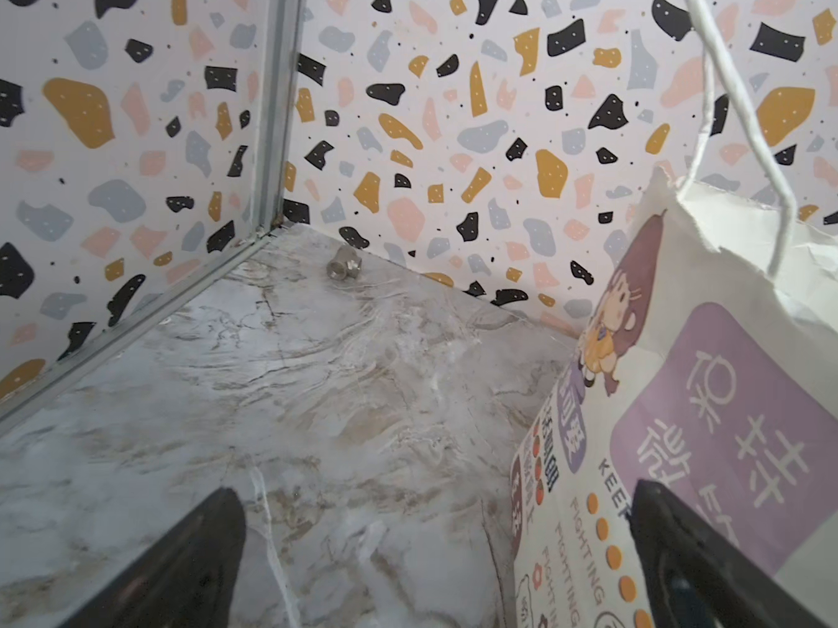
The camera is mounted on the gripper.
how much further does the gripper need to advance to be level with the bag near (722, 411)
Approximately 47 mm.

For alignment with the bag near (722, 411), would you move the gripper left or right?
Right.

